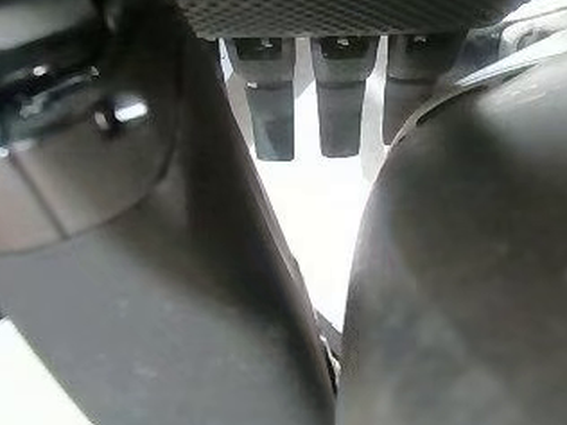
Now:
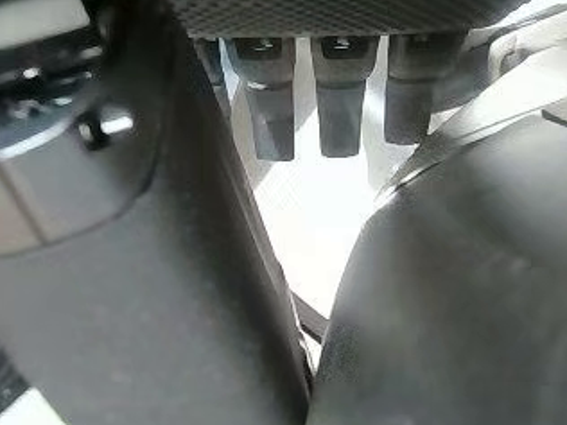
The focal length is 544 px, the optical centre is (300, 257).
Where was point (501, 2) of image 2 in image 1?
on the gripper
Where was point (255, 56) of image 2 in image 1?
on the gripper
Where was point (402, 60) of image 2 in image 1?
on the gripper
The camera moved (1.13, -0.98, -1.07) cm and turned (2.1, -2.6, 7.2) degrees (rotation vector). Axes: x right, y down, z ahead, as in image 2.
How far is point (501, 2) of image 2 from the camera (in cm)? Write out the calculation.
Match in image 1: it moves with the camera, so can't triangulate
Estimated depth ≈ 7.1 cm
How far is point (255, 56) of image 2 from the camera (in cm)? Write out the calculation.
Match in image 1: it moves with the camera, so can't triangulate
Estimated depth ≈ 12.9 cm
